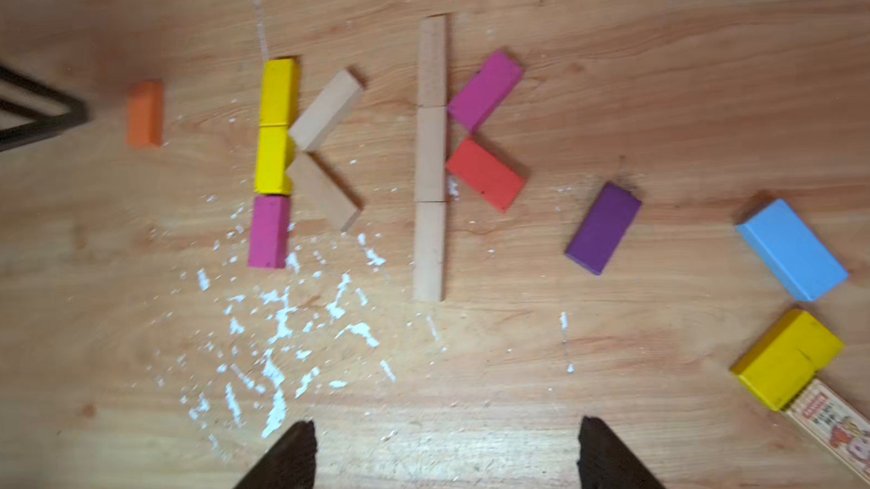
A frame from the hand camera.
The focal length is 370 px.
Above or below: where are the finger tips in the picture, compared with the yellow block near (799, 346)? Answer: below
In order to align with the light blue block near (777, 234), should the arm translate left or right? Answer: right
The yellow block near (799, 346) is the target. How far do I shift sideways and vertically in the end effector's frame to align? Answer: right 0.228 metres, then down 0.085 metres
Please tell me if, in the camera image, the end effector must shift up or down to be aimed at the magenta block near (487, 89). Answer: up
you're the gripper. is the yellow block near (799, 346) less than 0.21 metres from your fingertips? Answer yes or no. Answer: no
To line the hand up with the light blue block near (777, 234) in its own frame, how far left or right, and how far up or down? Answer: right 0.221 metres, then down 0.027 metres
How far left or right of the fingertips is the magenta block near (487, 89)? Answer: right 0.028 metres
